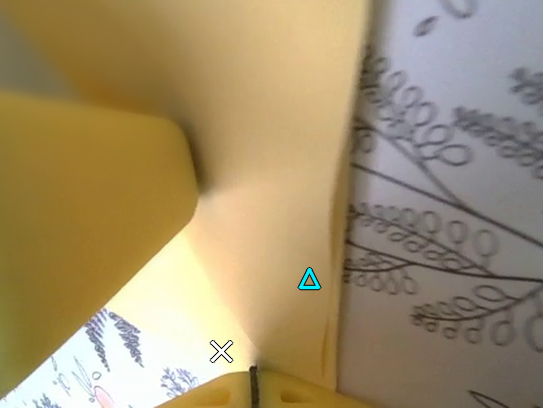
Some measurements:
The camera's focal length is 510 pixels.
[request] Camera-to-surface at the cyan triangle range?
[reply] 75 mm.
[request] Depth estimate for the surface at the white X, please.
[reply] 98 mm.
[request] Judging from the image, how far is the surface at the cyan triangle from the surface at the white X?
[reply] 33 mm.
